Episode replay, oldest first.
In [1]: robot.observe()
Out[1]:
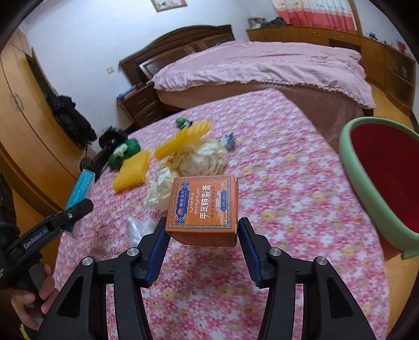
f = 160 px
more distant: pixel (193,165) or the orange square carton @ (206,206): Pixel (193,165).
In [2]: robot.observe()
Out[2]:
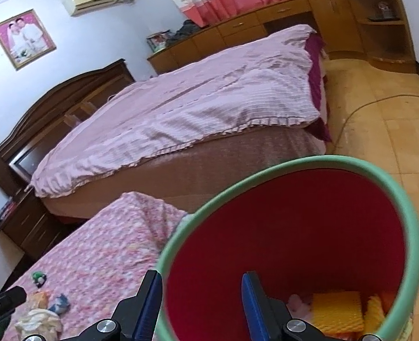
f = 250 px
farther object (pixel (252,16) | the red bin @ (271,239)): Pixel (252,16).
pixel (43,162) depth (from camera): 180 cm.
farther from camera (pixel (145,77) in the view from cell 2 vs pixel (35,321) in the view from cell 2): Pixel (145,77) in the view from cell 2.
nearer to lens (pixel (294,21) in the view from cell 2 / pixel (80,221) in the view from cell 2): Pixel (80,221) in the view from cell 2.
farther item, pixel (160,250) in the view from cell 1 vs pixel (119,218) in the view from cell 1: Pixel (119,218) in the view from cell 1.
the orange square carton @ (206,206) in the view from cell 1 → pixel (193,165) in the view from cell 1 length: 9 cm.
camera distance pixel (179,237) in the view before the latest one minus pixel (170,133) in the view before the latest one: -24 cm.
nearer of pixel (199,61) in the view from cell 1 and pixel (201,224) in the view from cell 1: Pixel (201,224) in the view from cell 1.
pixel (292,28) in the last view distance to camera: 175 cm.
